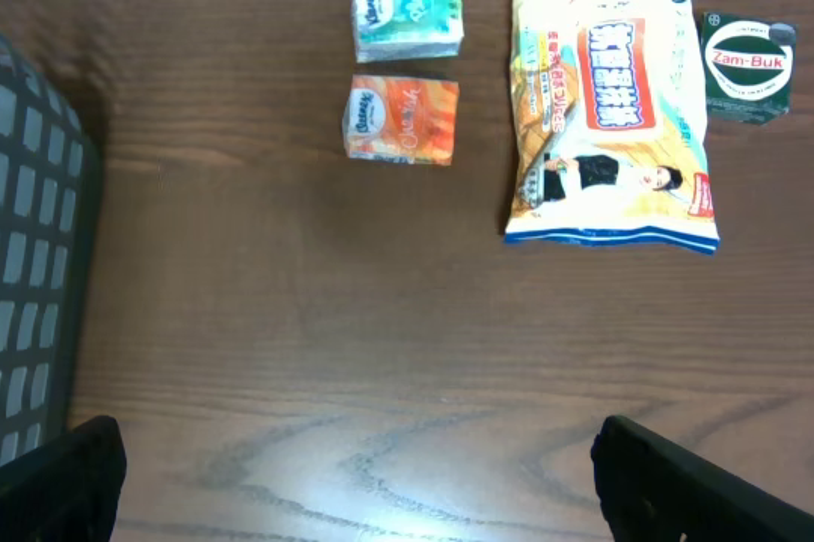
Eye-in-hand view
Which direction and how far sideways to align the fingertips with the mint-green packet at pixel [404, 29] in centimeters? Just the number. Positive means left.
-3.4
Is the small dark green packet at pixel [746, 44] on the left or right of the gripper as seen in the photo?
right
What's the vertical misalignment between the gripper heading and the small dark green packet at pixel [746, 44], seen in the wrist cam in centimeters? Just the number. Positive means up.
6.6
What is the depth gap between the gripper fingertips and the mint-green packet at pixel [404, 29], along the approach direction only in centimeters? Just the number.
29.7
Point the gripper at the mint-green packet at pixel [404, 29]: going by the camera picture, up or down?
up
I'd like the distance from the camera to the small dark green packet at pixel [746, 44]. [centimeters] Just the number.
32.2
